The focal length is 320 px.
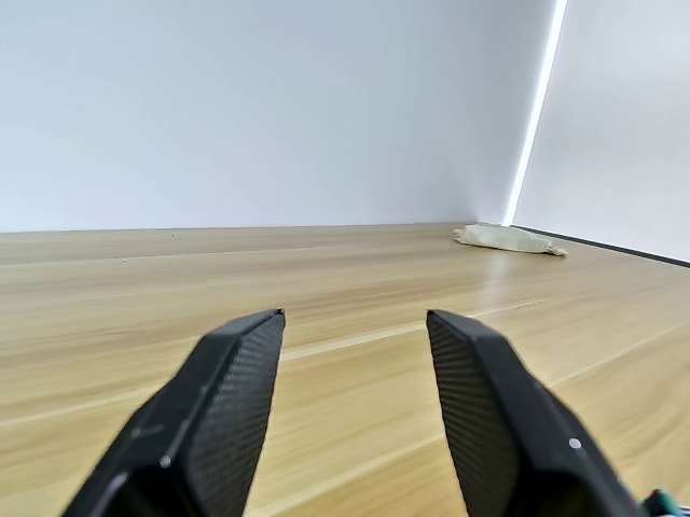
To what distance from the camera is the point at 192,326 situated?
0.302 metres

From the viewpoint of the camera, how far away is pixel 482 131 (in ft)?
2.770

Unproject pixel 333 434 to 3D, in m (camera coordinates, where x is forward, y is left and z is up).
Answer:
(0.192, 0.009, -0.091)

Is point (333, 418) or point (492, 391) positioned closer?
point (492, 391)

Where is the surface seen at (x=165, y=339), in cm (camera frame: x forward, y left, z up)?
(27.7, 15.6, -5.1)

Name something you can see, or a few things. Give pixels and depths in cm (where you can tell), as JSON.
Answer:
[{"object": "bright light strip", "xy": [535, 108], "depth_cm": 89.0}, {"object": "crumpled pale cloth", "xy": [510, 238], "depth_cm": 72.0}, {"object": "white wall", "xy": [268, 108]}]

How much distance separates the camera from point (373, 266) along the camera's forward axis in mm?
498

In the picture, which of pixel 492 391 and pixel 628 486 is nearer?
pixel 492 391

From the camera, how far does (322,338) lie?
0.295 metres

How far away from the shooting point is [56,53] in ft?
1.477

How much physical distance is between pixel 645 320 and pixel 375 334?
343mm

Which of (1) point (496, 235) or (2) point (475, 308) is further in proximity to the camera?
(1) point (496, 235)

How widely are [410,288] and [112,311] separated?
12.96 inches

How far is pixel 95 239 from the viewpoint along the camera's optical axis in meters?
0.499

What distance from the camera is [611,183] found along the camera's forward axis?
804 mm

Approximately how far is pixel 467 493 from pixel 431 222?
2.784 feet

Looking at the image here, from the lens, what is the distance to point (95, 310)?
31.2 centimetres

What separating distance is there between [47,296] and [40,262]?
119 mm
